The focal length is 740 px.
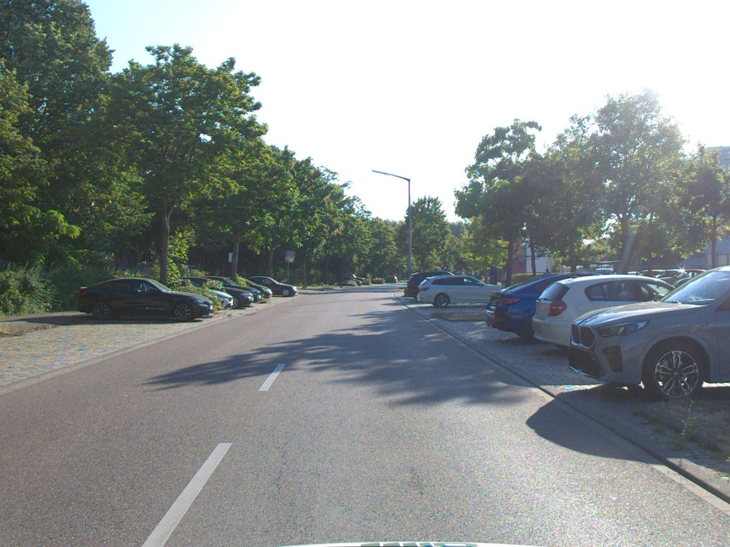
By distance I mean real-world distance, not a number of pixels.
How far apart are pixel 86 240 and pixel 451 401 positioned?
31468 millimetres

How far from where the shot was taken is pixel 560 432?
725 centimetres

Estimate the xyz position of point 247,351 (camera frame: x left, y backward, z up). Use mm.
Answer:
(2445, -15429, -1549)

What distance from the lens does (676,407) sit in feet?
26.3

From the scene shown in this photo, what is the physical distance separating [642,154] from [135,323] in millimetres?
19428

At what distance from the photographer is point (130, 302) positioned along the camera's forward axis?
86.6 feet

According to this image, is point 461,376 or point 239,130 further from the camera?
point 239,130

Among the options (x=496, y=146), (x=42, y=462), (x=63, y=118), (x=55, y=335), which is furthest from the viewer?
(x=63, y=118)

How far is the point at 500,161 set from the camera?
25689mm

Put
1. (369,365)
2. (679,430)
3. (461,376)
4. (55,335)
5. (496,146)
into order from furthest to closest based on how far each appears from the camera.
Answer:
(496,146)
(55,335)
(369,365)
(461,376)
(679,430)

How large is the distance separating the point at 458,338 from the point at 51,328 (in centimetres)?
1287

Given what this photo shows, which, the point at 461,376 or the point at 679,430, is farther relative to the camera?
the point at 461,376

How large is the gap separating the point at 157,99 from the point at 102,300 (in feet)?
23.1

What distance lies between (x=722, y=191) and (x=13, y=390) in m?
19.3

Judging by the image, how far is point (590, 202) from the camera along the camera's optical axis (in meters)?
28.3

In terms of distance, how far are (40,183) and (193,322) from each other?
807 cm

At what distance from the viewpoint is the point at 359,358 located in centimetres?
1356

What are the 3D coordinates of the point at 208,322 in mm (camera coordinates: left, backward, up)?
(5735, -27218, -1726)

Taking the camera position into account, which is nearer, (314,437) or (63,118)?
(314,437)

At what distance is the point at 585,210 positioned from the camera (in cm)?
3039

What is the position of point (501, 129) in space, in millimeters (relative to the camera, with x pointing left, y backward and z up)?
(-4735, -25414, 4773)

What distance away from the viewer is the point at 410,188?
177 ft

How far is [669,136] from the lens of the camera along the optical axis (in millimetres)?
27623
